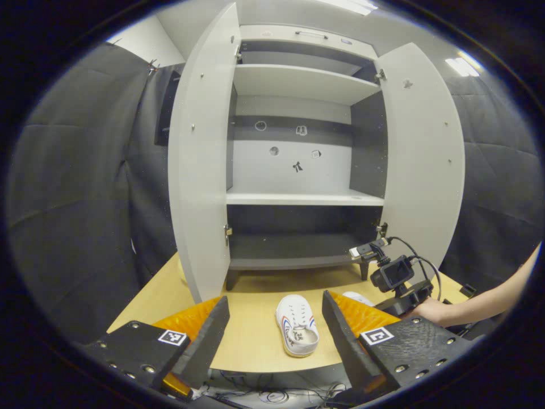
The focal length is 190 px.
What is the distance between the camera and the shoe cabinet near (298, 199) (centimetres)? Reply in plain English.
In this image, the depth of the shoe cabinet near (298, 199) is roughly 47.3 cm.
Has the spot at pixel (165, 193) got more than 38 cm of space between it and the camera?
yes
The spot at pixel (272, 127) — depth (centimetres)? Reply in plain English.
Measured from the camera, the spot at pixel (272, 127) is 63.9 cm away.
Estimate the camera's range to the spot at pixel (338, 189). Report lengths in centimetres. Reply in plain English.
From where the picture was taken, the spot at pixel (338, 189) is about 73.1 cm away.
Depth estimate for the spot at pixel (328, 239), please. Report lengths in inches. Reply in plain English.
The distance from the camera to the spot at pixel (328, 239) is 26.3 in.
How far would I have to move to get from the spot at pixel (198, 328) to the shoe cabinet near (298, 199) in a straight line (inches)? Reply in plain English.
The Euclidean distance from the spot at pixel (198, 328) to the shoe cabinet near (298, 199) measures 16.6 in.
